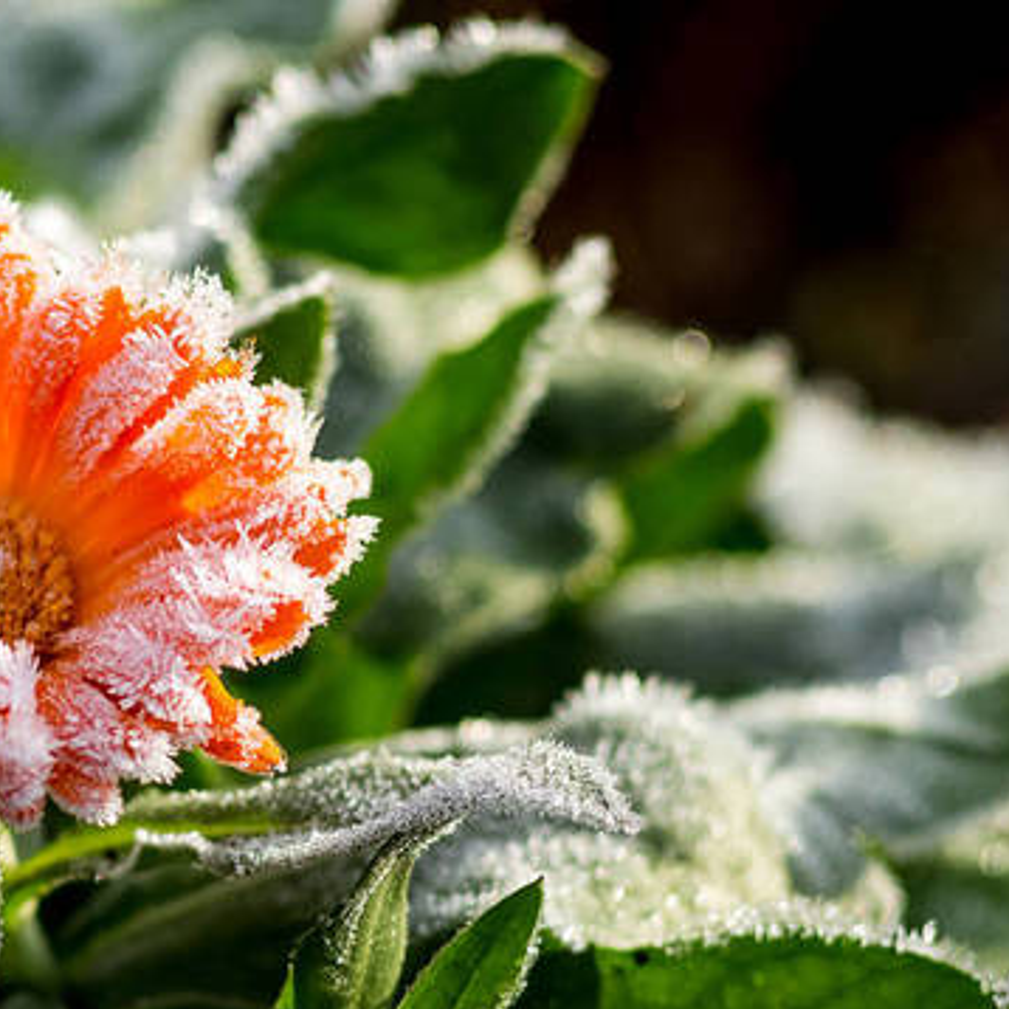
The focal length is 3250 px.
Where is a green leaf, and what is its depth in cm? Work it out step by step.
Position in the image: (350, 810)
Edges: (18, 866), (604, 776)
Size in pixels = √((604 − 18)² + (866 − 776)²) = 593 px
Actual size ≈ 3.9 cm
Depth = focal length × actual size ÷ size in pixels = 3250 × 3.9 ÷ 593 = 21.4 cm
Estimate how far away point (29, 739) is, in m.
0.194
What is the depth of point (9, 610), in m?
0.214
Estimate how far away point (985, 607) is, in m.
0.314
